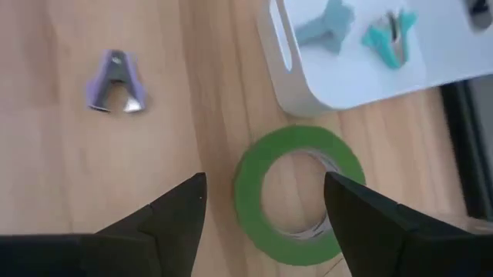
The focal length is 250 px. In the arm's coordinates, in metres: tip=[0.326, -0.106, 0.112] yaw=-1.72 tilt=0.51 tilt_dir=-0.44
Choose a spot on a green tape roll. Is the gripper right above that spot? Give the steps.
Green tape roll: at (300, 191)
Going straight down, the gripper lands at: (237, 178)
Gap right in the picture ≈ 0.065 m
Gap up in the picture ≈ -0.014 m
Picture right, in the arm's axes = (cos(yaw), sin(yaw)) = (cos(-1.72), sin(-1.72)) = (-0.149, -0.989)
Picture up, in the arm's axes = (-sin(yaw), cos(yaw)) = (0.989, -0.149)
Move = gap right × picture right + gap up × picture up = 0.065 × (-0.149, -0.989) + (-0.014) × (0.989, -0.149) = (-0.024, -0.062) m
Target = tip + move = (0.326, -0.106) + (-0.024, -0.062) = (0.302, -0.168) m
Length of the move = √((-0.024)² + (-0.062)²) = 0.066 m
Lined up (within 0.02 m)? 0.066 ≥ 0.02, so no
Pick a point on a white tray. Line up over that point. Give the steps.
White tray: at (370, 69)
Going straight down, the gripper lands at: (237, 178)
Gap right in the picture ≈ 0.144 m
Gap up in the picture ≈ 0.114 m
Picture right, in the arm's axes = (cos(yaw), sin(yaw)) = (cos(-1.72), sin(-1.72)) = (-0.149, -0.989)
Picture up, in the arm's axes = (-sin(yaw), cos(yaw)) = (0.989, -0.149)
Move = gap right × picture right + gap up × picture up = 0.144 × (-0.149, -0.989) + 0.114 × (0.989, -0.149) = (0.091, -0.159) m
Target = tip + move = (0.326, -0.106) + (0.091, -0.159) = (0.417, -0.265) m
Length of the move = √(0.091² + (-0.159)²) = 0.183 m
Already lined up (within 0.02 m)? 0.183 ≥ 0.02, so no
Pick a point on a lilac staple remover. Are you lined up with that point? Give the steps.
Lilac staple remover: at (116, 81)
Going straight down, the gripper lands at: (237, 178)
Gap right in the picture ≈ -0.105 m
Gap up in the picture ≈ 0.083 m
Picture right, in the arm's axes = (cos(yaw), sin(yaw)) = (cos(-1.72), sin(-1.72)) = (-0.149, -0.989)
Picture up, in the arm's axes = (-sin(yaw), cos(yaw)) = (0.989, -0.149)
Move = gap right × picture right + gap up × picture up = -0.105 × (-0.149, -0.989) + 0.083 × (0.989, -0.149) = (0.098, 0.091) m
Target = tip + move = (0.326, -0.106) + (0.098, 0.091) = (0.424, -0.015) m
Length of the move = √(0.098² + 0.091²) = 0.134 m
Lined up (within 0.02 m)? 0.134 ≥ 0.02, so no
